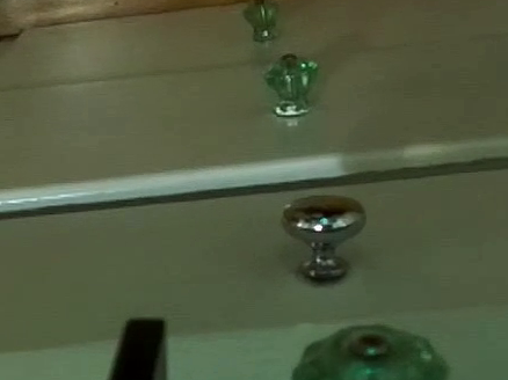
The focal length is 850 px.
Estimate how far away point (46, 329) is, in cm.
30.5
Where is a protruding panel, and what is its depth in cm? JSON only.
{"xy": [125, 128], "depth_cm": 49.2}
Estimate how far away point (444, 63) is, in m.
0.542
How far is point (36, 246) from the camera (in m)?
0.377
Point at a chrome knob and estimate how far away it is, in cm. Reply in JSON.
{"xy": [325, 233], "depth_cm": 30.3}
